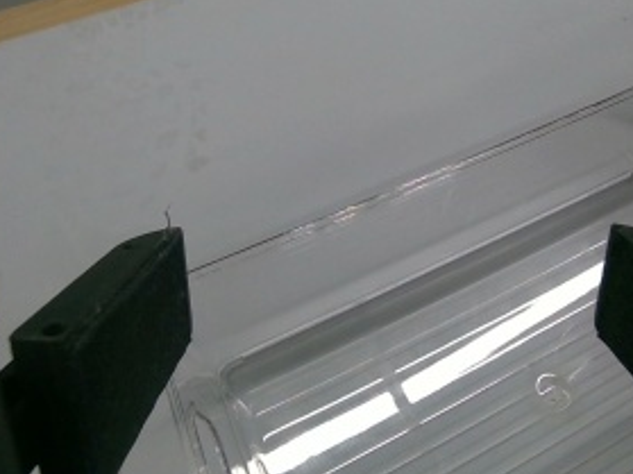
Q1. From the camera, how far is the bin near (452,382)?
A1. 21.0cm

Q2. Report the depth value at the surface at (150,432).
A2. 21.2cm

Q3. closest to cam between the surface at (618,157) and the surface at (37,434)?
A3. the surface at (37,434)

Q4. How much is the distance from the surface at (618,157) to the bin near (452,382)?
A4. 16.4cm

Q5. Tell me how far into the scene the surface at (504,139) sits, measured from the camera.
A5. 28.0cm

